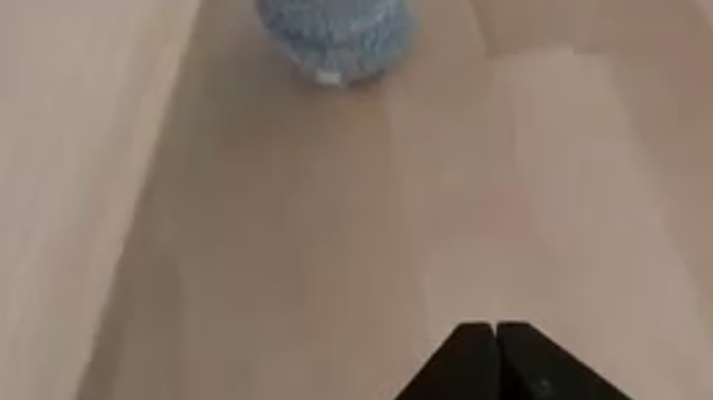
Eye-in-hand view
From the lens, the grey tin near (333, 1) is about 36.8 cm away.
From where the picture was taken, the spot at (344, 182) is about 36.2 cm away.
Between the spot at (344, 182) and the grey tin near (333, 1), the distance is 7.5 cm.
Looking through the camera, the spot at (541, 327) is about 31.4 cm away.
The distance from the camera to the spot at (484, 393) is 8.3 cm.
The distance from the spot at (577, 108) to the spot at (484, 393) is 29.3 cm.
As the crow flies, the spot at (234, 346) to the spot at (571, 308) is 12.5 cm.
